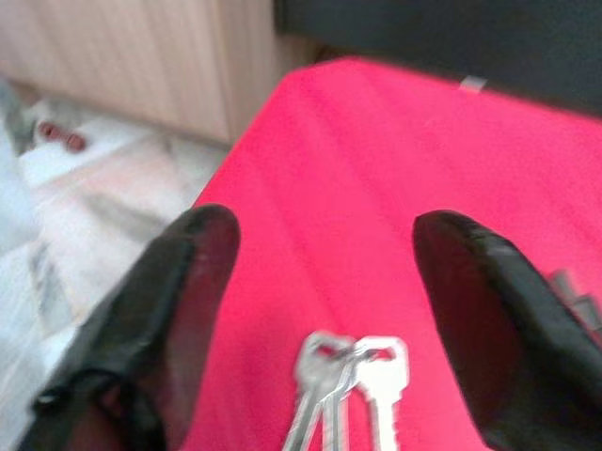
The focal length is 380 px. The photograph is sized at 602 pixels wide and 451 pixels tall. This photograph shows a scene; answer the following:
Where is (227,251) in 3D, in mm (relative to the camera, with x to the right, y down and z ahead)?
(-17, 7, 89)

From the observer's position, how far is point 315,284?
6.48 inches

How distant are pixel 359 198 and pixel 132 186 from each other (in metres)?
0.666

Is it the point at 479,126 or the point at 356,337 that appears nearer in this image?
the point at 356,337

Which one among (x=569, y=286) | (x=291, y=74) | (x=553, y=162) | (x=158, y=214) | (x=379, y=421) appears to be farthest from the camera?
(x=158, y=214)

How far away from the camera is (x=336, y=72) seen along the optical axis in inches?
9.76

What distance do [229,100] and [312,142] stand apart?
428 millimetres

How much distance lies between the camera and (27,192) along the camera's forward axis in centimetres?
74.1

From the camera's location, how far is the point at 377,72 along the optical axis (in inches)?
9.78

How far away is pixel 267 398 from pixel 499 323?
0.335ft

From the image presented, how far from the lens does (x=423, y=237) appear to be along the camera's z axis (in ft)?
0.323

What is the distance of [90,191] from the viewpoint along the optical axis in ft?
2.437

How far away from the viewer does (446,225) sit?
0.086 m

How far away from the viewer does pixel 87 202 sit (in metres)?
0.728

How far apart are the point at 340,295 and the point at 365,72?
158 mm

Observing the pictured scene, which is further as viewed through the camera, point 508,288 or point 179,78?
point 179,78

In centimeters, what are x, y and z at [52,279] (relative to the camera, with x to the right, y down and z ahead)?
(-41.4, 9.8, 63.6)

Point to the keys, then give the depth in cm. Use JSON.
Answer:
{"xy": [342, 375], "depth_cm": 14.3}
